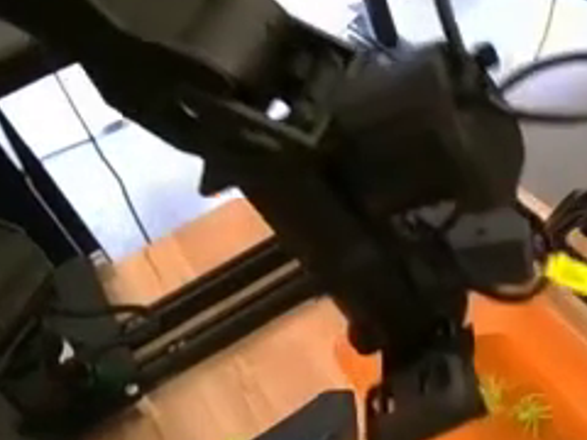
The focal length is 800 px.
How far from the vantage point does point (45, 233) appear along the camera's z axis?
3.617 feet

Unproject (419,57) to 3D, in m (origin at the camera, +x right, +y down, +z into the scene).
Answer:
(0.054, -0.068, 0.334)

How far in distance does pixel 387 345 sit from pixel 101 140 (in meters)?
2.59

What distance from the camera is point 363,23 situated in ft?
9.50

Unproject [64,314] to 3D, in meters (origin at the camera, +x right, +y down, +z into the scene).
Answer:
(-0.176, 0.077, 0.681)

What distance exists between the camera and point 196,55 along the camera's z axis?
13.43 inches

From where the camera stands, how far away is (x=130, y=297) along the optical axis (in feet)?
2.45

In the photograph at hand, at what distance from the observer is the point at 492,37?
2.65 meters

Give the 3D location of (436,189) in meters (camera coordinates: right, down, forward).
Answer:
(0.062, -0.013, 0.339)

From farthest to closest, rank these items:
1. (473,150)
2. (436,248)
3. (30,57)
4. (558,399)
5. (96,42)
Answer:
1. (30,57)
2. (558,399)
3. (436,248)
4. (96,42)
5. (473,150)

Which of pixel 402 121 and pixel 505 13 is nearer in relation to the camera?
pixel 402 121

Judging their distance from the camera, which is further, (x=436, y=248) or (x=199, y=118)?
(x=436, y=248)

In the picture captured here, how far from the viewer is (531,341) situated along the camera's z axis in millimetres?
539

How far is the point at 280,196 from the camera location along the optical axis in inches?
14.72

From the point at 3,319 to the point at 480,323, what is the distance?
322 mm

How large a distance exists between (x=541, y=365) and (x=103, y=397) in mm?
329

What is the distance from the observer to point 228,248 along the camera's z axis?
0.76m

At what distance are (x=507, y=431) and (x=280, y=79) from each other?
10.84 inches

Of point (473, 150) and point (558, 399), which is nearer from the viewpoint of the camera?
point (473, 150)

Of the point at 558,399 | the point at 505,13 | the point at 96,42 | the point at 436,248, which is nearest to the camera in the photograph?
the point at 96,42

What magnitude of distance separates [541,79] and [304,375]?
1.98 m

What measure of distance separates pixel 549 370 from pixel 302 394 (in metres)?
0.18

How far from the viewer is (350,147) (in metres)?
0.35
